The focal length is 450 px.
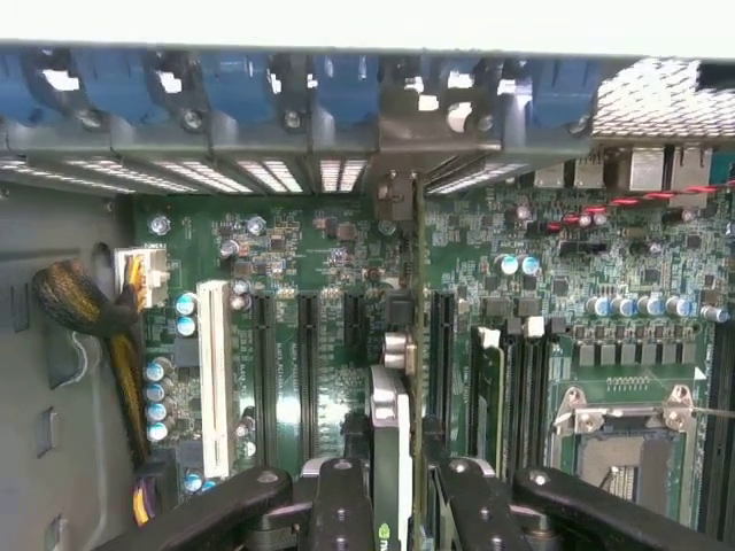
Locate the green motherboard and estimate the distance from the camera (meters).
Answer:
[333,299], 0.208 meters

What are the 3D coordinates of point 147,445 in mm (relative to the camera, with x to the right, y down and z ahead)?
(-100, 76, 206)

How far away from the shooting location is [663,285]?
219 millimetres

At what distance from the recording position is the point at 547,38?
0.06 m

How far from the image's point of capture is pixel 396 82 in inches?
3.70

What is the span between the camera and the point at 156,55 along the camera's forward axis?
84 mm

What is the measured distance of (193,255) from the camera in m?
0.20

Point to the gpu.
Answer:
(396,392)

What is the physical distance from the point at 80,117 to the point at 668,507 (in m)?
0.30

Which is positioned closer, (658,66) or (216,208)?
(658,66)

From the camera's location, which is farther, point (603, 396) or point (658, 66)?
point (603, 396)

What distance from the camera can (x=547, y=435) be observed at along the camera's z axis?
22.2 centimetres

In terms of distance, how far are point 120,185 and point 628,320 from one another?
0.753 ft

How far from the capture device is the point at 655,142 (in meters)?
0.18

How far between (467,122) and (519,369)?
148 mm

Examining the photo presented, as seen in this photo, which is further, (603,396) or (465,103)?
(603,396)

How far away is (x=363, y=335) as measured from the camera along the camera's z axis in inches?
8.24

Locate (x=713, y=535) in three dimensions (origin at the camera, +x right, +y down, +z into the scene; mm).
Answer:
(181, 133, 233)

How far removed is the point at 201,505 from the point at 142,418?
0.13 m
